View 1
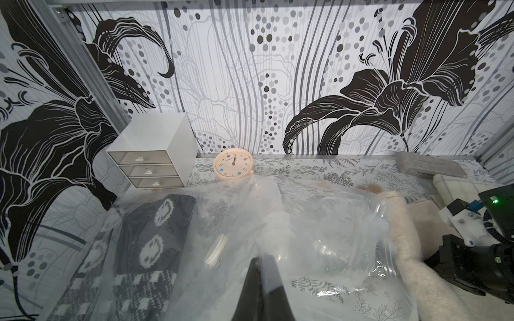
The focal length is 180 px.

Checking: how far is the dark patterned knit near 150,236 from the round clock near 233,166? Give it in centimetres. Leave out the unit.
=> 26.7
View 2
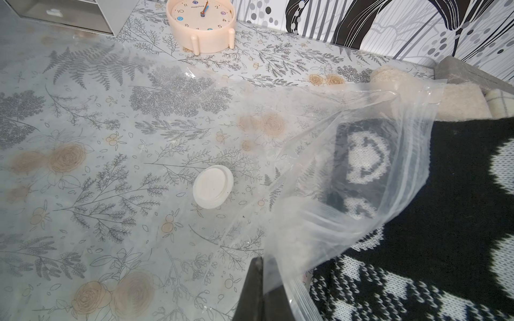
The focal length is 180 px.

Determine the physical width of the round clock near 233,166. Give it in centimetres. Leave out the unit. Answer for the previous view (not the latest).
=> 12.5
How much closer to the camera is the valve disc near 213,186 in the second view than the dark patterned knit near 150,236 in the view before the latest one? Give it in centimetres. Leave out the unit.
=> 17.4
